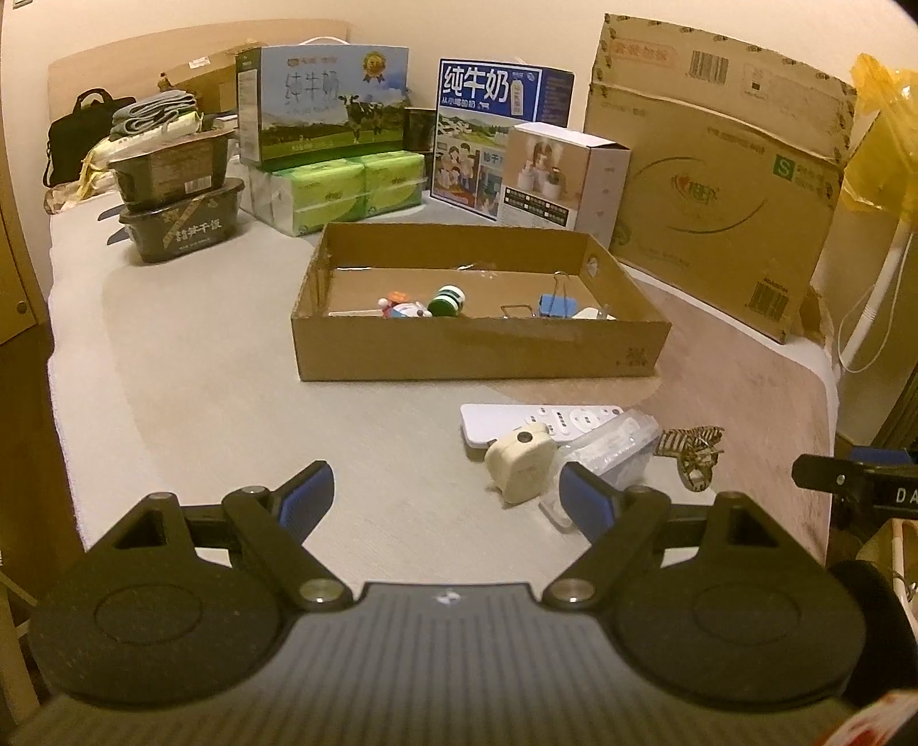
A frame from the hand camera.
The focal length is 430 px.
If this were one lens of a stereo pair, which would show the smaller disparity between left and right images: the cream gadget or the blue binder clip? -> The blue binder clip.
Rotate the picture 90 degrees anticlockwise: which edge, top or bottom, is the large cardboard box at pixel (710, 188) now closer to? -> Top.
